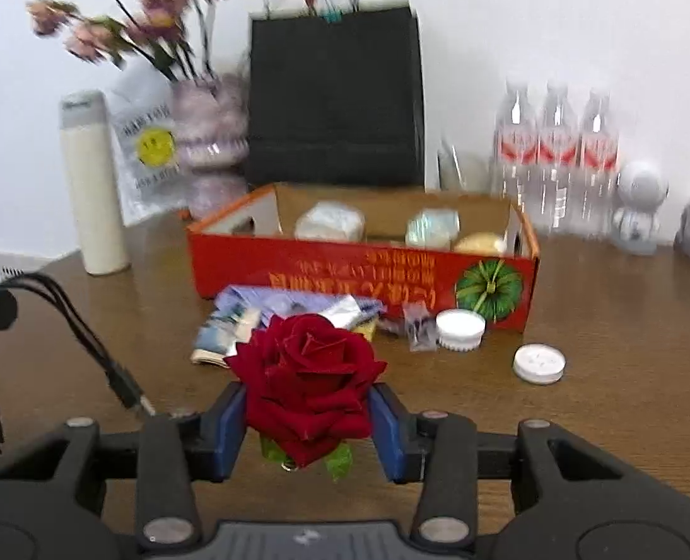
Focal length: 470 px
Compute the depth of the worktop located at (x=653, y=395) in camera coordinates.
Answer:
Depth: 29.4 cm.
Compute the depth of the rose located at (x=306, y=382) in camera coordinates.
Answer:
Depth: 13.0 cm.
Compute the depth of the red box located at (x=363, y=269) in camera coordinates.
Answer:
Depth: 40.4 cm.
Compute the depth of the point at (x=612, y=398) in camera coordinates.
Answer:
Depth: 29.7 cm.
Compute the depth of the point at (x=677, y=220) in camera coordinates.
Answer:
Depth: 62.4 cm.
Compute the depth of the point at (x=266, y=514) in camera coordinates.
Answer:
Depth: 22.1 cm.
